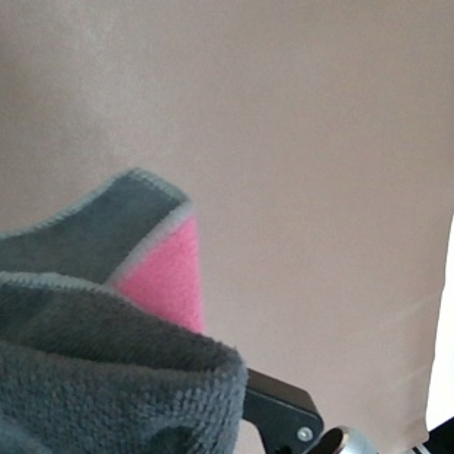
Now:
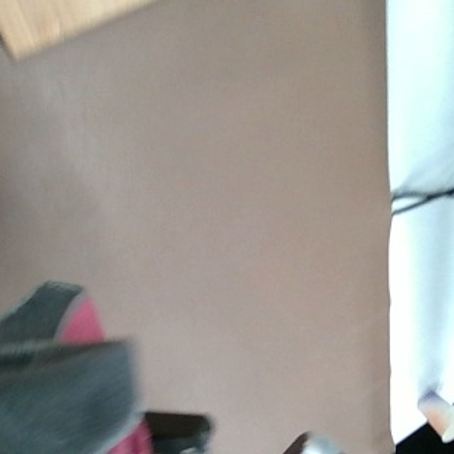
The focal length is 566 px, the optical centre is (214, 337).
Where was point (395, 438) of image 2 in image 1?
[428, 426]
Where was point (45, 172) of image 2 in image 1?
[101, 114]
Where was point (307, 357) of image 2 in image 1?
[353, 336]
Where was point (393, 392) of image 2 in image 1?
[434, 378]
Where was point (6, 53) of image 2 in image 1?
out of view
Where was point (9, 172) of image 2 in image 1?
[61, 111]
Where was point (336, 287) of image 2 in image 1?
[392, 264]
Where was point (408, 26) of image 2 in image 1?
out of view
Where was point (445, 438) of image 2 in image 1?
out of view
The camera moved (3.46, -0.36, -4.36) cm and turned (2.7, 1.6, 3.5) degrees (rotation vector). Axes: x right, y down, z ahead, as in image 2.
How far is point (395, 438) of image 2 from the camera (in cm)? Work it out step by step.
Same point in image 1: (428, 426)
Lens distortion: small
With the camera's turn undone = (428, 426) rotated by (-2.7, -1.6, -3.5) degrees = (418, 440)
Parallax in x = 418 - 395 = 23 px
Pixels from centre = 418 - 214 = 204 px
Depth = (focal length * move right - pixels from centre * move ahead) / parallax = (566 * 3.46 - 204 * (-4.36)) / 23 = (1958.36 - (-889.44)) / 23 = 2847.8 / 23 = 123.8 cm
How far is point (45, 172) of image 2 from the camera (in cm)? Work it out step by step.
Same point in image 1: (101, 114)
Lens distortion: small
With the camera's turn undone = (101, 114) rotated by (-2.7, -1.6, -3.5) degrees = (74, 151)
Parallax in x = 74 - 45 = 29 px
Pixels from centre = 74 - 214 = -140 px
Depth = (focal length * move right - pixels from centre * move ahead) / parallax = (566 * 3.46 - (-140) * (-4.36)) / 29 = (1958.36 - 610.4) / 29 = 1347.96 / 29 = 46.5 cm
